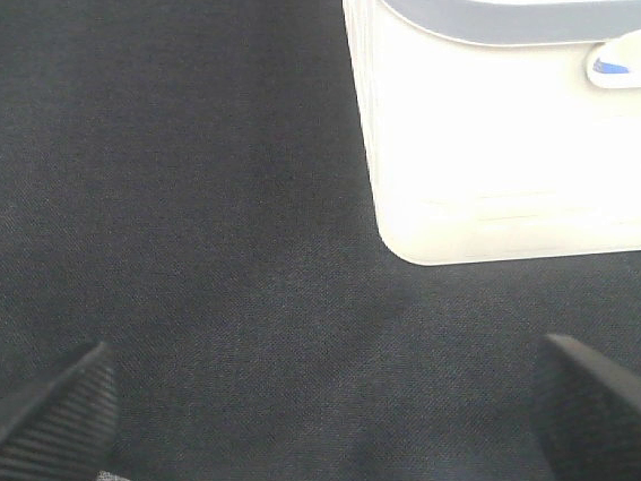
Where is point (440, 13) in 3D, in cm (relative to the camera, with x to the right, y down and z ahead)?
(4.1, -7.8, 19.5)

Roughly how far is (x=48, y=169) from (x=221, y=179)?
0.417 ft

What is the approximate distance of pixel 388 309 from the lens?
357 millimetres

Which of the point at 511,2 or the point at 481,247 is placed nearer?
the point at 511,2

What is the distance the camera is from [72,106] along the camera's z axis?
45.1 cm

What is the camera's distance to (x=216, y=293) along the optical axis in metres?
0.363

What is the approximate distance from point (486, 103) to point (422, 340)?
16.2 centimetres

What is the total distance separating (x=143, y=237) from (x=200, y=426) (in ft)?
0.447

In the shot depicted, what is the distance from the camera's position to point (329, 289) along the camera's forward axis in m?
0.364

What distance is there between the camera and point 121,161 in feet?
1.381

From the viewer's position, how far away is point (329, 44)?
49.2 centimetres

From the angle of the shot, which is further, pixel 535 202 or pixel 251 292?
pixel 251 292

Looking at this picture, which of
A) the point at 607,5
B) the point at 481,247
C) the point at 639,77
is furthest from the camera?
the point at 481,247

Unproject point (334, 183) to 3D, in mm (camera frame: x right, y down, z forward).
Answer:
(10, -41, 410)

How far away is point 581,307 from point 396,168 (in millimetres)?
158

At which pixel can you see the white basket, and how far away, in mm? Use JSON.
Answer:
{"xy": [525, 129], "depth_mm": 248}

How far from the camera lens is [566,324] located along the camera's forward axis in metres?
0.350

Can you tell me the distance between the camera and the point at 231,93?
46.0 cm
